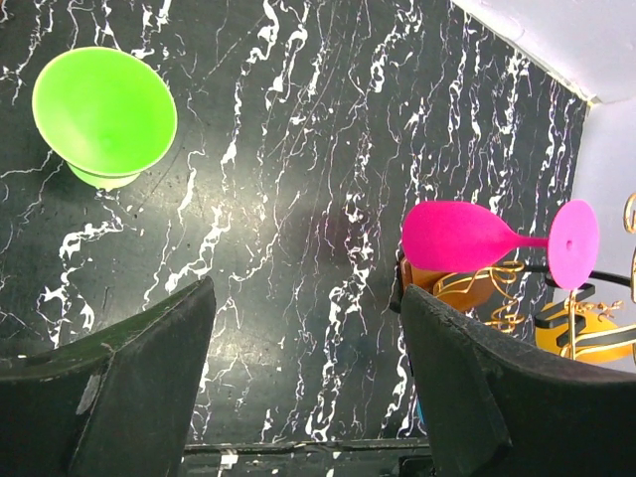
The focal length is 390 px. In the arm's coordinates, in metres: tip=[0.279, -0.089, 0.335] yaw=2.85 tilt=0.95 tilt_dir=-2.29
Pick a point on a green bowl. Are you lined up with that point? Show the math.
Green bowl: pixel (104, 111)
Spot straight below the gripper: (163, 249)
Offset right in the picture ≈ -0.061 m
Offset up in the picture ≈ 0.115 m
Picture right, in the arm's axes = (cos(yaw), sin(yaw)) = (cos(2.85), sin(2.85)) = (-0.958, 0.287)
Picture up, in the arm's axes = (-sin(yaw), cos(yaw)) = (-0.287, -0.958)
Move = offset right * picture right + offset up * picture up = -0.061 * (-0.958, 0.287) + 0.115 * (-0.287, -0.958) = (0.025, -0.128) m
Goal = tip + move = (0.279, -0.089) + (0.025, -0.128) = (0.304, -0.217) m
Distance to move = sqrt(0.025^2 + (-0.128)^2) = 0.130 m
Lined up (within 0.02 m)? 0.130 >= 0.02, so no
